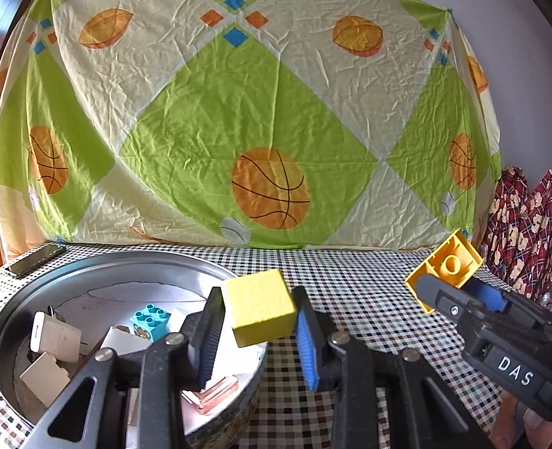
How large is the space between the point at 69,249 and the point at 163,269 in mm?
329

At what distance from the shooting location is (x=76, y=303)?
21.5cm

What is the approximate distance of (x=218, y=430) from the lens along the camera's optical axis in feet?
0.298

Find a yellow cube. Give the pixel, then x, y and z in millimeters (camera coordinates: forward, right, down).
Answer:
(260, 306), at (98, -6, 35)

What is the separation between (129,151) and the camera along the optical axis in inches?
15.26

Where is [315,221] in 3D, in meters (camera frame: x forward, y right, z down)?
(0.487, 0.081, -0.007)

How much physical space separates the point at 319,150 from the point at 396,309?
12.36 inches

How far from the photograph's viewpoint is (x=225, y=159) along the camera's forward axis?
420 millimetres

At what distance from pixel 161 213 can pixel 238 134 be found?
0.719 feet

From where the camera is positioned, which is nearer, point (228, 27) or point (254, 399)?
point (254, 399)

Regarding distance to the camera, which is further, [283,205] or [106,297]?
[283,205]

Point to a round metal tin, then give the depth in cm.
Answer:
(119, 265), 26.8 cm

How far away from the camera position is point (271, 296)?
10.1 cm

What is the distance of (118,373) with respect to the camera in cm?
5.5

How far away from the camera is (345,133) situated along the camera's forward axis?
1.455ft

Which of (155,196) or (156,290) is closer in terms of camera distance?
(156,290)

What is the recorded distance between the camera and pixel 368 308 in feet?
1.029

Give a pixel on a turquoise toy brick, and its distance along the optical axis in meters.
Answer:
(149, 319), 0.182 meters

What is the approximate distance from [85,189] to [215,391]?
0.479 meters

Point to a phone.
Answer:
(33, 261)

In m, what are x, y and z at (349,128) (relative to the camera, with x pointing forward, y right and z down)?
(0.442, 0.151, -0.194)
